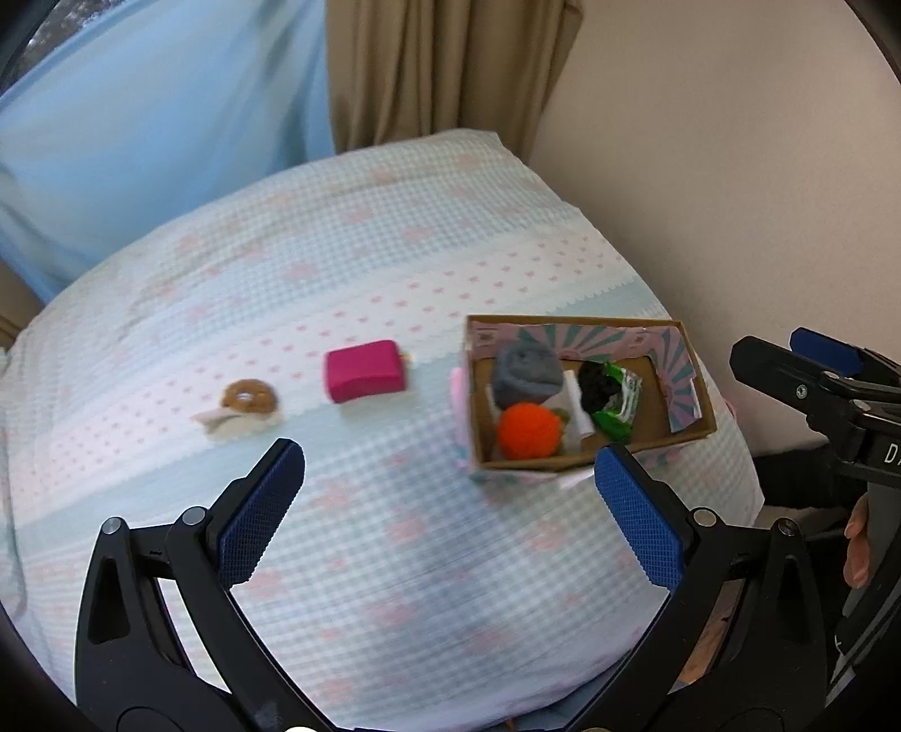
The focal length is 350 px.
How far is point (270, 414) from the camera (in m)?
0.408
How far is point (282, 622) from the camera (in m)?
0.277
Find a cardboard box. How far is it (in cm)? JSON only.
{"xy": [652, 431], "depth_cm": 43.4}
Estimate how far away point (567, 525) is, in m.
0.375
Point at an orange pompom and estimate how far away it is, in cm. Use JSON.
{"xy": [530, 431], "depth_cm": 37.5}
